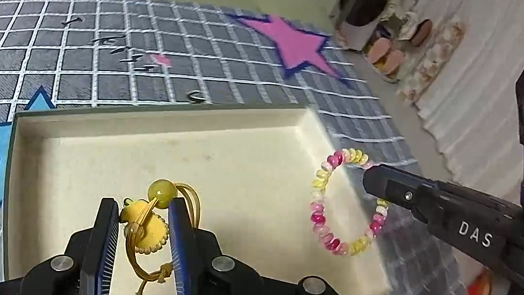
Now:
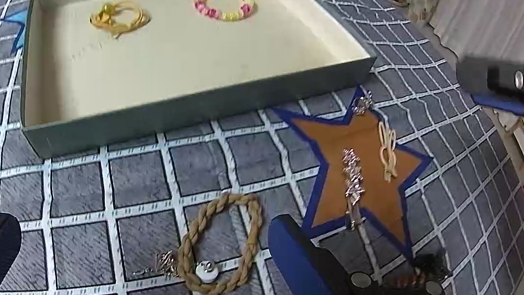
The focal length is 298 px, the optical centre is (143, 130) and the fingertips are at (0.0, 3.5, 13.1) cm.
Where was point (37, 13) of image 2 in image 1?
[18, 158]
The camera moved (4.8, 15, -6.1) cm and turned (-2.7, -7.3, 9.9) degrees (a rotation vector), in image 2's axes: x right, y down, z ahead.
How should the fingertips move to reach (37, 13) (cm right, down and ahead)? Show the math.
Match in image 1: (18, 158)
Lens distortion: too large to triangulate
Estimated depth: about 28.4 cm
Right of the camera: about -11.2 cm
Down from the camera: about -12.4 cm
From the fingertips = (right, down, depth) - fingertips = (-11.2, -12.4, 28.4) - (0.0, 3.5, 13.1) = (-11.2, -15.9, 15.3) cm
Would the fingertips close on that exact spot? no
